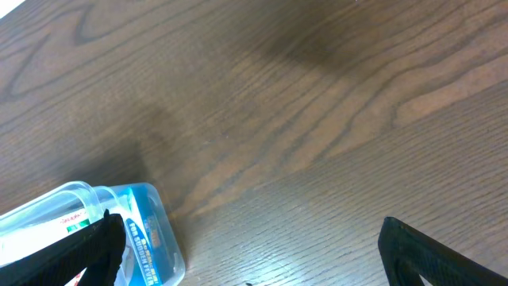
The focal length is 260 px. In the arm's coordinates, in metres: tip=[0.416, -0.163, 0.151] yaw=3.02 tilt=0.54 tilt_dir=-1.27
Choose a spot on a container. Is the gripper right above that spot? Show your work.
Container: pixel (37, 223)
Where the gripper would land: (291, 188)
Error right in the picture ≈ -0.208 m
Error up in the picture ≈ -0.029 m
Picture right, in the arm's axes = (cos(yaw), sin(yaw)) = (cos(3.02), sin(3.02)) = (-0.993, 0.121)
Picture up, in the arm's axes = (-sin(yaw), cos(yaw)) = (-0.121, -0.993)
Move = error right × picture right + error up × picture up = -0.208 × (-0.993, 0.121) + (-0.029) × (-0.121, -0.993) = (0.210, 0.004) m
Goal = tip + move = (0.416, -0.163) + (0.210, 0.004) = (0.626, -0.159) m
Length of the move = √(0.210² + 0.004²) = 0.210 m
Lined up (within 0.02 m)? 0.210 ≥ 0.02, so no
